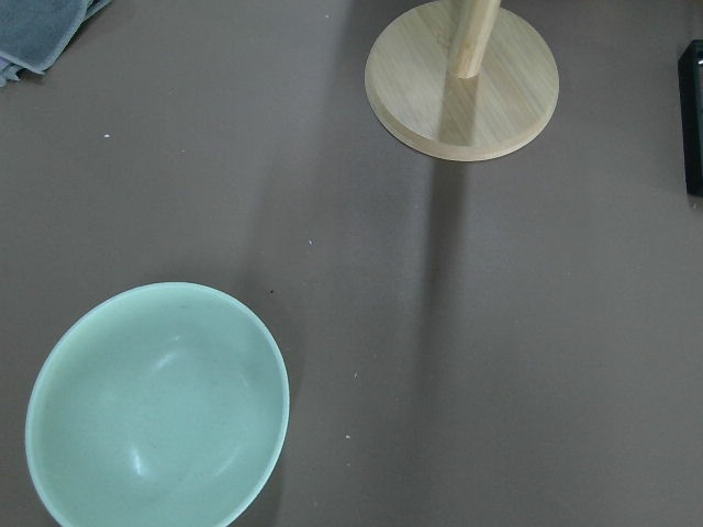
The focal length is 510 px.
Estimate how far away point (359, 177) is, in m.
0.373
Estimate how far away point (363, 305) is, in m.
0.338
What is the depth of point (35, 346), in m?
0.330
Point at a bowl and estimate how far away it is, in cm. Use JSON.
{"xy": [157, 414], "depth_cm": 30.8}
